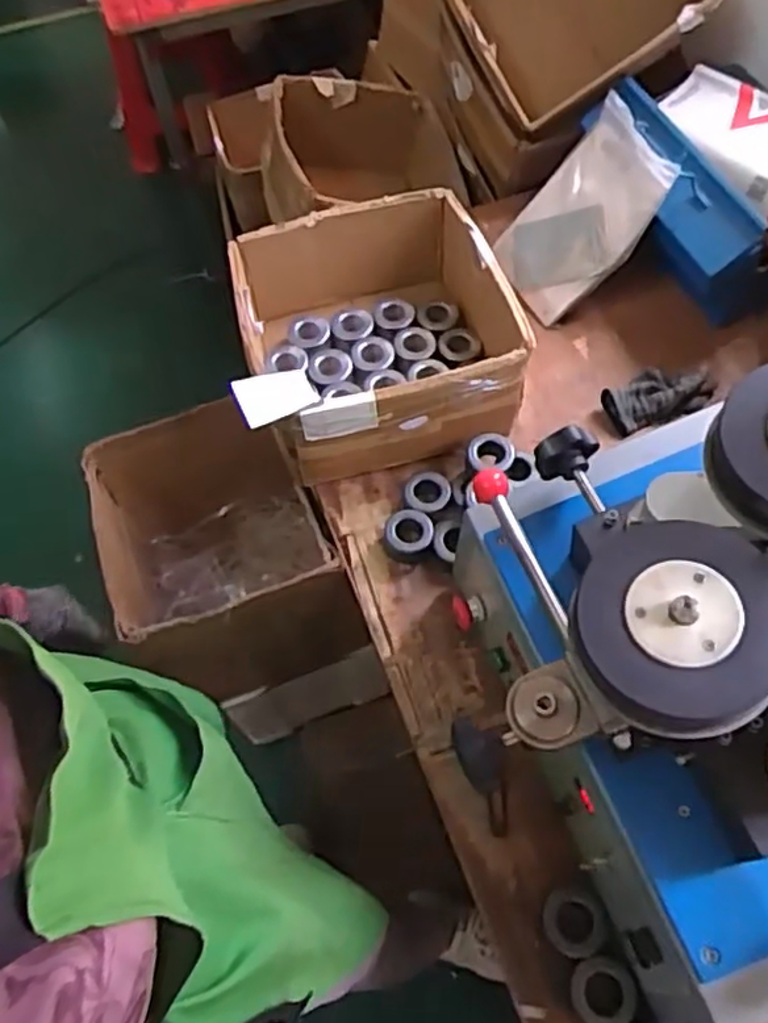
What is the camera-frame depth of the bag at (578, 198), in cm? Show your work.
Edge pixels: (645, 139), (522, 301)
Physical span parallel to the image plane: about 29.7 cm
Span in the image = sqrt((645 - 522)^2 + (301 - 139)^2) = 203 px
Focal length: about 770 px
Distance = focal length * physical span / span in the image = 770 * 29.7 / 203 = 112.7 cm
